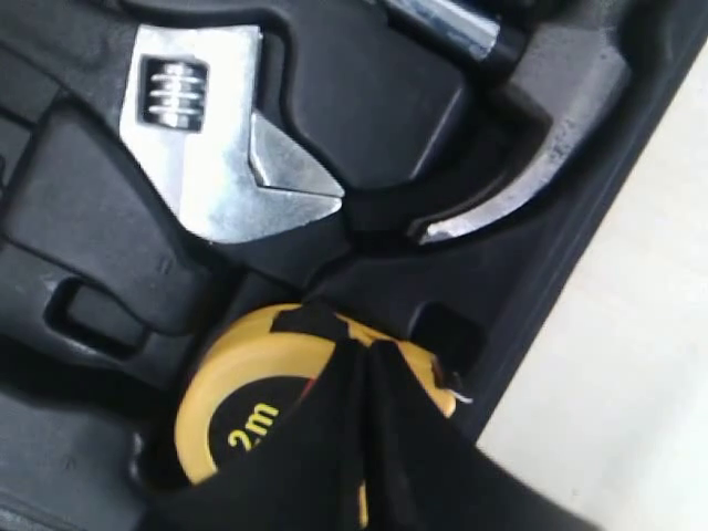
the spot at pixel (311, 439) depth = 0.076 m
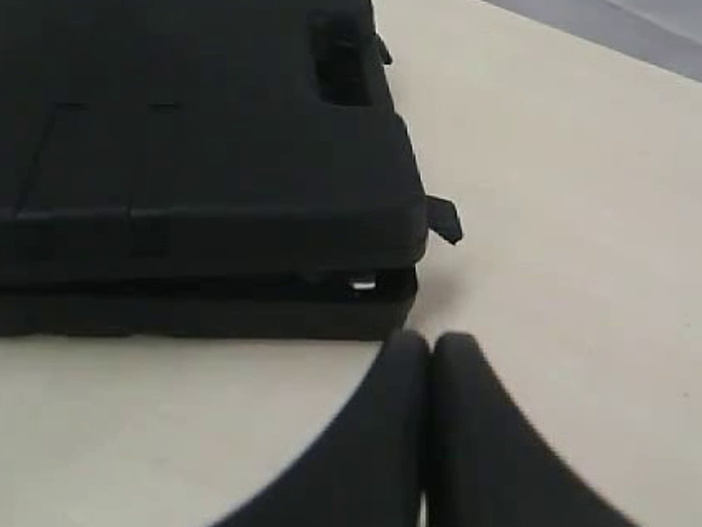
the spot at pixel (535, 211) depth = 0.431 m
